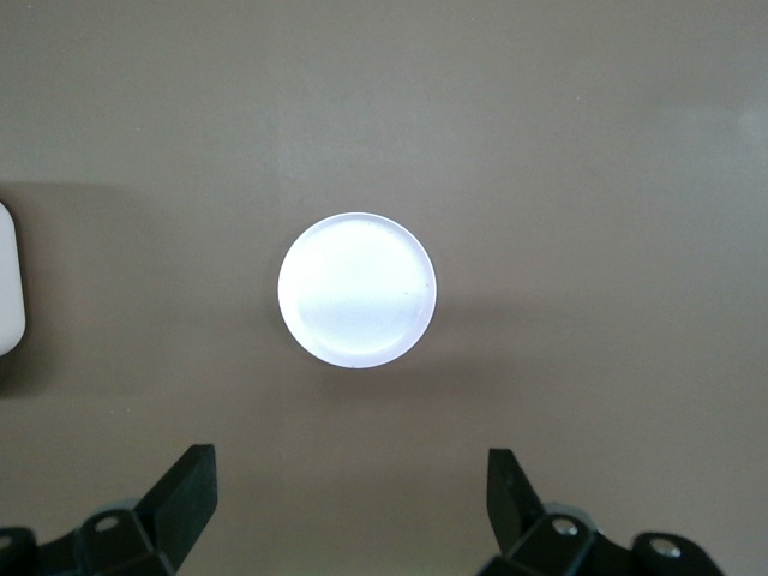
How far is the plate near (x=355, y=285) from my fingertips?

40 centimeters in a straight line.

